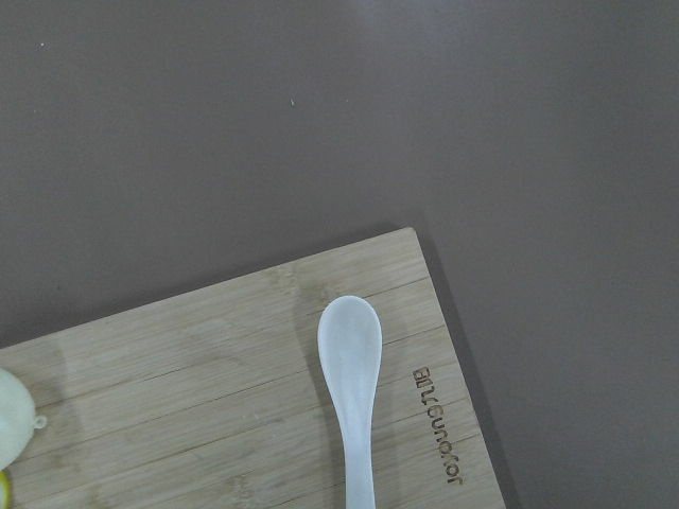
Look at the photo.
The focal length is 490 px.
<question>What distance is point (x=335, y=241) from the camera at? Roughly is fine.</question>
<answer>Approx. 31 cm</answer>
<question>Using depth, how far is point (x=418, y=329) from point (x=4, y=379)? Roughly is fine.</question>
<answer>Approx. 23 cm</answer>
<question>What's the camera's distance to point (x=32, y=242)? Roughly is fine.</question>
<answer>Approx. 30 cm</answer>
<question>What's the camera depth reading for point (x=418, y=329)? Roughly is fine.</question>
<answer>Approx. 30 cm</answer>
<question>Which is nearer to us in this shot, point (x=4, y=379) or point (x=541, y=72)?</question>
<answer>Point (x=4, y=379)</answer>
